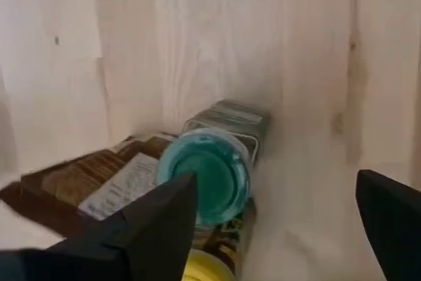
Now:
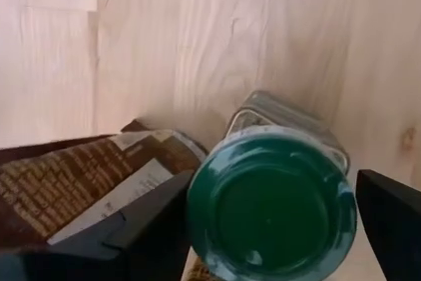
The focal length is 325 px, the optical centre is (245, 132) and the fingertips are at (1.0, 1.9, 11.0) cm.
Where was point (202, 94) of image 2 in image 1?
[181, 105]
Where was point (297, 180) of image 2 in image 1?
[210, 157]
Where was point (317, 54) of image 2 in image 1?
[261, 70]
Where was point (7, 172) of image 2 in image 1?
[46, 179]
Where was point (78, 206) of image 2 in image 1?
[92, 188]
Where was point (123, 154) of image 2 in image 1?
[116, 155]
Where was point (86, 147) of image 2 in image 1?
[91, 157]
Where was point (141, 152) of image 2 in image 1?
[130, 151]
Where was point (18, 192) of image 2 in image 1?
[55, 187]
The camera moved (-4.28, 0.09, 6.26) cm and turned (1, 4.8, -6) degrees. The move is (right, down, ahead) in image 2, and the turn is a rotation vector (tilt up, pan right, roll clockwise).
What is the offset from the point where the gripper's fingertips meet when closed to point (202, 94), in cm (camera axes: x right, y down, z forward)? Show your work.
In image 1: (181, 105)
Lens distortion: small
With the camera's turn undone = (181, 105) rotated by (-1, -4.8, 6) degrees = (155, 102)
Shift in x = 155 - 202 = -47 px
Pixels from centre = 155 - 245 = -90 px
Depth = (focal length × move right - pixels from centre × move ahead) / shift = (325 × (-4.28) - (-90) × 6.26) / (-47) = (-1391 - (-563.4)) / (-47) = -827.6 / (-47) = 17.6 cm
Right of the camera = (x - centre x) × depth / focal length = (202 - 245) × 17.6 / 325 = -2.3 cm
Down from the camera = (y - centre y) × depth / focal length = (94 - 132) × 17.6 / 325 = -2.1 cm
Offset = (right, down, depth) - fingertips = (-2.3, -2.1, 17.6) - (1.0, 1.9, 11.0) = (-3.3, -4.0, 6.6) cm
Would closing now pinch that exact spot? no
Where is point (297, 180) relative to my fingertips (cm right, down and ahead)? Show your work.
In image 1: (210, 157)
Lens distortion: small
With the camera's turn undone = (210, 157) rotated by (-1, -4.8, 6) degrees = (179, 158)
Shift in x = 179 - 297 = -118 px
Pixels from centre = 179 - 245 = -66 px
Depth = (focal length × move right - pixels from centre × move ahead) / shift = (325 × (-4.28) - (-66) × 6.26) / (-118) = (-1391 - (-413.16)) / (-118) = -977.84 / (-118) = 8.3 cm
Right of the camera = (x - centre x) × depth / focal length = (297 - 245) × 8.3 / 325 = 1.3 cm
Down from the camera = (y - centre y) × depth / focal length = (180 - 132) × 8.3 / 325 = 1.2 cm
Offset = (right, down, depth) - fingertips = (1.3, 1.2, 8.3) - (1.0, 1.9, 11.0) = (0.3, -0.7, -2.7) cm
Would closing now pinch that exact spot? maybe
